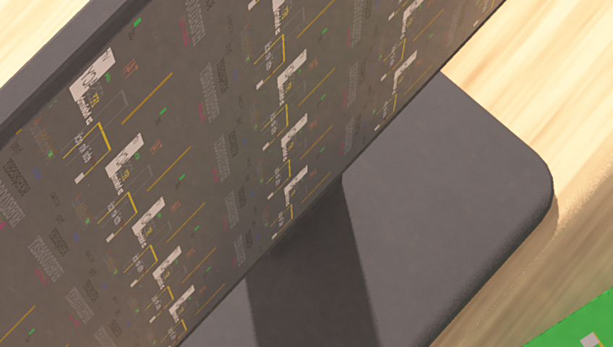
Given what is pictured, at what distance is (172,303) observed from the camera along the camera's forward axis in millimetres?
661

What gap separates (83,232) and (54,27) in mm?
403

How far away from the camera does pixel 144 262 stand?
575mm

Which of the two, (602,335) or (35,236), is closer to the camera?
(35,236)

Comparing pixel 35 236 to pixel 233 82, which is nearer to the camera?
pixel 35 236

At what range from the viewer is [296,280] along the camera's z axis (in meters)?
0.823

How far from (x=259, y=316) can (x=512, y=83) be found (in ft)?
0.617

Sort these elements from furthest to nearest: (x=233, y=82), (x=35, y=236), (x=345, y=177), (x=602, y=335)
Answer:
(x=345, y=177) > (x=602, y=335) > (x=233, y=82) > (x=35, y=236)

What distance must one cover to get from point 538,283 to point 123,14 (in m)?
0.484

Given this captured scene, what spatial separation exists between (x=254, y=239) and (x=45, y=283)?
0.217 meters

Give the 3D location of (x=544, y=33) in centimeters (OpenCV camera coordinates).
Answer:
(13.0, -7.6, 87.0)

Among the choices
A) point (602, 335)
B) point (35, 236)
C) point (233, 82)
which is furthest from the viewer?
point (602, 335)

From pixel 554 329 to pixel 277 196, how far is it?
0.608 feet

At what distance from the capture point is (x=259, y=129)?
57.2 cm

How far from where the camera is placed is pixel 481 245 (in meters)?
0.828

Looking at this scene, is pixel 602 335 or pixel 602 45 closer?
pixel 602 335

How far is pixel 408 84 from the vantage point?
737mm

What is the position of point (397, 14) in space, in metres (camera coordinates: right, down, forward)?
(0.035, -0.062, 0.618)

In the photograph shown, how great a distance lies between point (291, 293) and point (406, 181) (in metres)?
0.085

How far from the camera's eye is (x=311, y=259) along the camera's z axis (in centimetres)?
82.6

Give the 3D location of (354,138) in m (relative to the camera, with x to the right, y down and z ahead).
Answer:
(0.022, -0.016, 0.724)

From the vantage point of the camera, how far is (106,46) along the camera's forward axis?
0.392 meters

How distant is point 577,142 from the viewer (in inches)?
33.60
